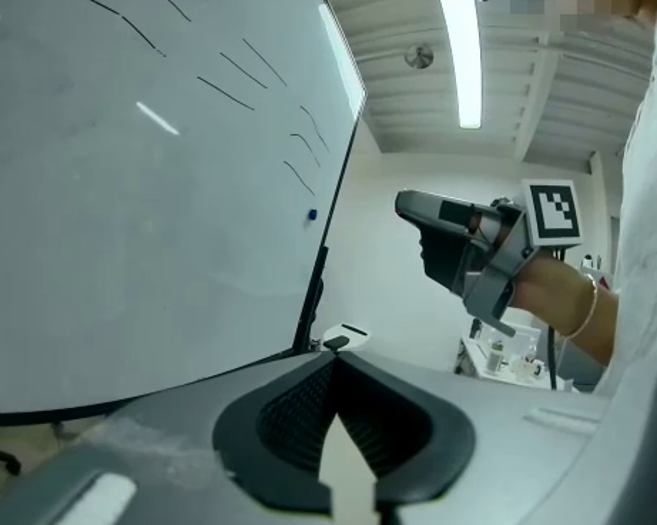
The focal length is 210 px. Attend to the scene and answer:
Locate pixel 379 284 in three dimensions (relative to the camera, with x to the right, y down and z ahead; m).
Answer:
(0.552, 0.243, 2.297)

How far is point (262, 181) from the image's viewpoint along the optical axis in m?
0.338

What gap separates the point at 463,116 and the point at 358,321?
216.6 centimetres

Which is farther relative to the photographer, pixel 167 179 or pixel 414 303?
pixel 414 303

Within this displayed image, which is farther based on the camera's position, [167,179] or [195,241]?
[195,241]

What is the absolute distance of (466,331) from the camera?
1941 millimetres

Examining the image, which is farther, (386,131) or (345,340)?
(386,131)

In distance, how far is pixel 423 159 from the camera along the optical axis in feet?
7.321

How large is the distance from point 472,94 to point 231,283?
1.778 metres

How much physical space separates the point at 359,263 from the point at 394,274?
1.297ft

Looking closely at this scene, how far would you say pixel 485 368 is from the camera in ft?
3.356

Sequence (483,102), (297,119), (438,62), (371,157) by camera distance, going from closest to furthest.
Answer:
(297,119) → (438,62) → (483,102) → (371,157)

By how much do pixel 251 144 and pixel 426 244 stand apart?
0.291 metres

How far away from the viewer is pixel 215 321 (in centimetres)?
32.2

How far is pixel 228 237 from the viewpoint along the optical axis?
1.008ft

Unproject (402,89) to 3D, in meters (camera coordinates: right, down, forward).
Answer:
(0.685, -1.553, 1.530)

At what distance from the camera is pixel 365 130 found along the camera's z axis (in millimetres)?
2107

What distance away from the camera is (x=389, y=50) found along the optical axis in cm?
116.8

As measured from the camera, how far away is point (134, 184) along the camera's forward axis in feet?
0.555

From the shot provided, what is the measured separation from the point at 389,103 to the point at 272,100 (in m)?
2.057

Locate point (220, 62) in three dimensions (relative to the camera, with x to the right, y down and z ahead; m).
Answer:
(-0.143, -0.259, 0.193)

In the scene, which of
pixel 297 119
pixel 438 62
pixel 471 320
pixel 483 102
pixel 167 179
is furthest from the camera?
pixel 471 320

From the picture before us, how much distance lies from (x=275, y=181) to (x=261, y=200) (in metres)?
0.048
